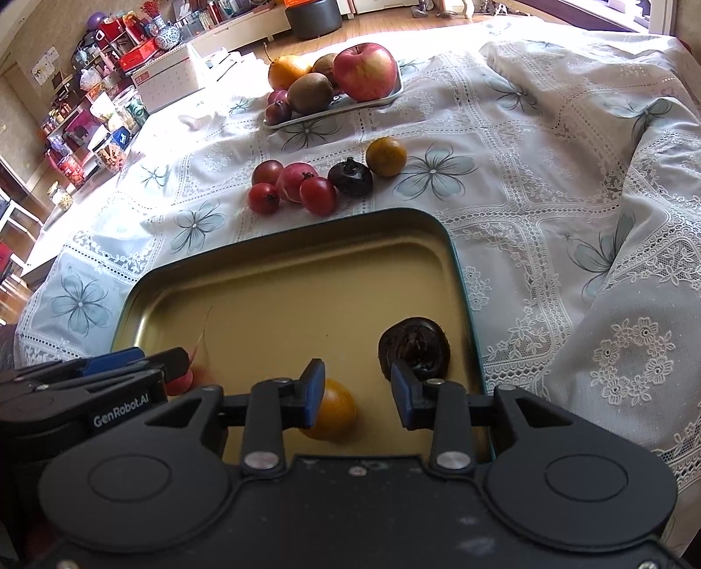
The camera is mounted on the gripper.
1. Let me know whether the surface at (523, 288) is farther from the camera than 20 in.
no
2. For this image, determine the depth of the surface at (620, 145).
approximately 212 mm
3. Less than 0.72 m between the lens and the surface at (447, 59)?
yes
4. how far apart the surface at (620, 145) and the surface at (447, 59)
approximately 253 mm
